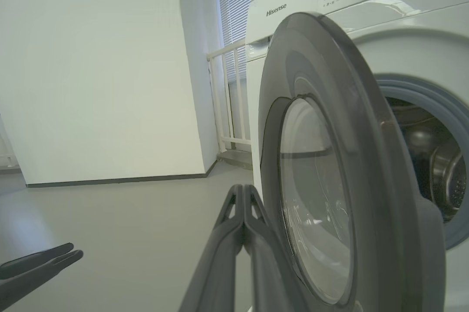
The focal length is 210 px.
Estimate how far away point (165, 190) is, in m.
1.559
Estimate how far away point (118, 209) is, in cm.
130.3
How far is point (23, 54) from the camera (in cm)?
146.0
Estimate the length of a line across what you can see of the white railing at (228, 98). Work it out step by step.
Real span ≈ 81.3 cm
Edges: (225, 46), (231, 142)
Span in pixels = √((231 − 225)² + (142 − 46)²) = 96 px
